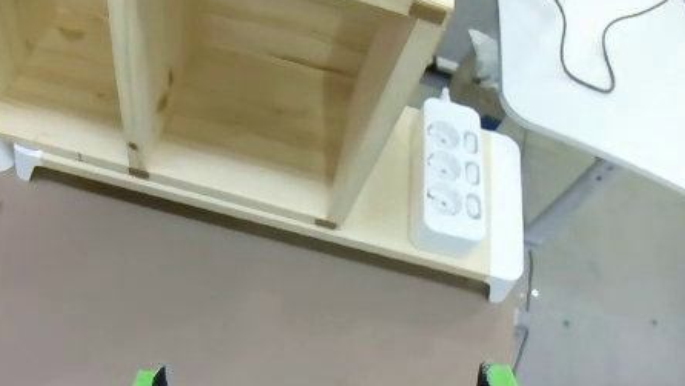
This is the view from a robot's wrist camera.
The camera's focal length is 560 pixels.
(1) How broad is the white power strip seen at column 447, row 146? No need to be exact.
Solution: 3 inches wide.
